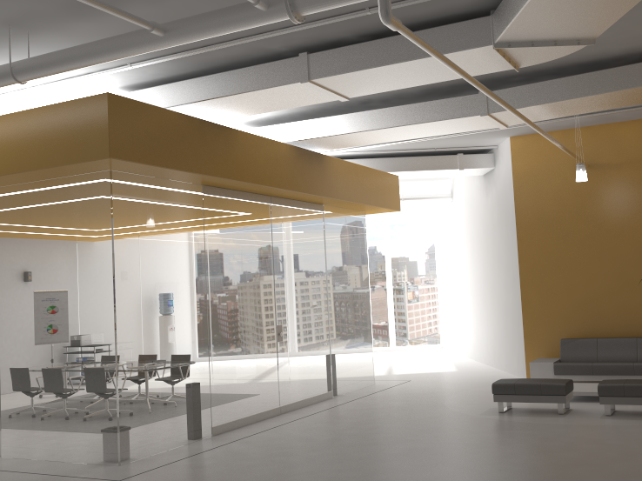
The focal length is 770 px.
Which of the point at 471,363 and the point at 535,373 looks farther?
the point at 471,363

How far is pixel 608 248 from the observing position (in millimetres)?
13491

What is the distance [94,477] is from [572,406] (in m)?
6.54

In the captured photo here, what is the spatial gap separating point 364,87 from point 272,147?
245 centimetres

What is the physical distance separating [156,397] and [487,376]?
7.82 meters

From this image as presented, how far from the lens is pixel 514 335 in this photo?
14715 mm

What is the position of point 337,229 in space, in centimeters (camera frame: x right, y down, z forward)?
(30, -20, 1370)

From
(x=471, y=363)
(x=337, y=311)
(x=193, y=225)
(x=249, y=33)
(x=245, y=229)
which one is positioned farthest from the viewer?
(x=471, y=363)

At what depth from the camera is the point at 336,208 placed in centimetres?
1370

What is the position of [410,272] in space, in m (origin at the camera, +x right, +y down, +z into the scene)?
(2.58, 0.93, 22.25)

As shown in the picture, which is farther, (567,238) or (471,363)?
(471,363)

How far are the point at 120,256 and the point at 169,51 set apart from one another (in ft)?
7.71

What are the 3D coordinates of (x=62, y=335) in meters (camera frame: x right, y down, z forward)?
(-2.99, 1.10, 8.97)

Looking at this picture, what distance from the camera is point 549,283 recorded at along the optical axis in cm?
1395

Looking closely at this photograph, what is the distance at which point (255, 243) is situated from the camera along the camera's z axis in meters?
11.3

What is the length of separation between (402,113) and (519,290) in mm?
5129

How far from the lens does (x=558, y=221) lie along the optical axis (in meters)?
13.9

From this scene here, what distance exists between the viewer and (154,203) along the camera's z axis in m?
9.35

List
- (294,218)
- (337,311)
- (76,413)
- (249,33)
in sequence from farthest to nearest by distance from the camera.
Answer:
(337,311) > (294,218) > (76,413) > (249,33)

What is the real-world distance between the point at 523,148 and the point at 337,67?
6.96 meters

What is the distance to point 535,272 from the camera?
14.1 meters

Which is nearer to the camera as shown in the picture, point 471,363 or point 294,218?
point 294,218

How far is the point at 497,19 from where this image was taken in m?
7.32
